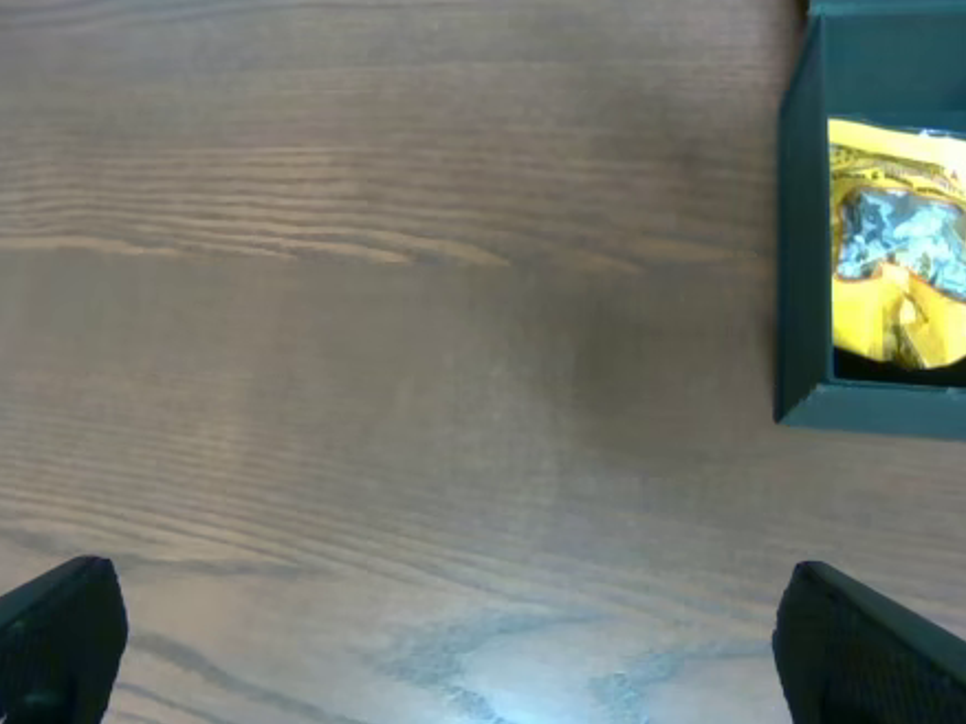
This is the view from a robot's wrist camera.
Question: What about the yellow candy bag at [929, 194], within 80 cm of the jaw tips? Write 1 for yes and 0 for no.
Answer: 1

